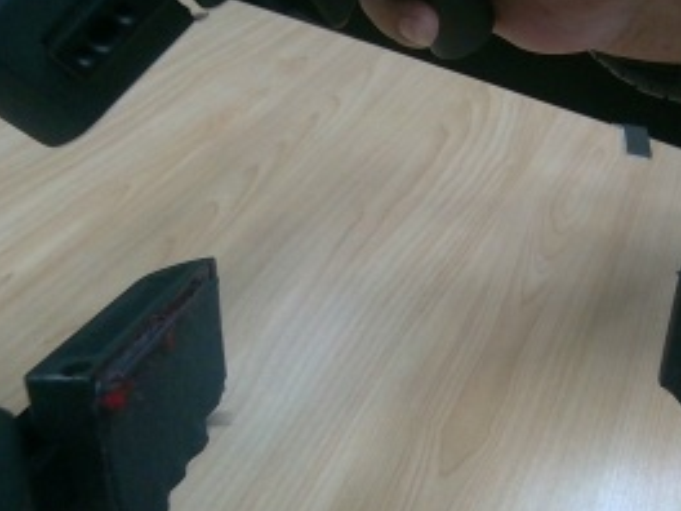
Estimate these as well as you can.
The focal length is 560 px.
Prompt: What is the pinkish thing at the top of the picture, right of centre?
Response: It is part of a person's hand.

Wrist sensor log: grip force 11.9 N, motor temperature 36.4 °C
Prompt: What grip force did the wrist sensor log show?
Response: The grip force was 11.9 N.

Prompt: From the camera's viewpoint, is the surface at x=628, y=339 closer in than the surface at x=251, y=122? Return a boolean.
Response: true

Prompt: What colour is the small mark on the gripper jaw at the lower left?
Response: Red

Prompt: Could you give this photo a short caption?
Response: Gripper over a wood-grain table

